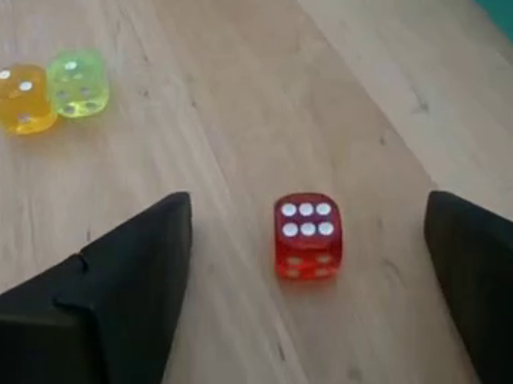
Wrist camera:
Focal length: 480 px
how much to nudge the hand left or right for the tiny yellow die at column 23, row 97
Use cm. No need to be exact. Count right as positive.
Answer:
-7
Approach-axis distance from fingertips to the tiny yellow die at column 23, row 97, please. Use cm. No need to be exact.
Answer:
2
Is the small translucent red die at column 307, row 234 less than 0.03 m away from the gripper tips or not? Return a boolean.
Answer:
true
